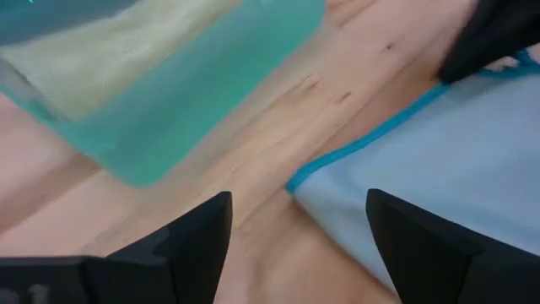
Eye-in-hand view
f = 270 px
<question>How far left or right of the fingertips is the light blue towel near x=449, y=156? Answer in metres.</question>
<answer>0.096 to the right</answer>
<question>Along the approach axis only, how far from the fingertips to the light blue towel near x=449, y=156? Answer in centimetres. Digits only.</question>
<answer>5.7</answer>
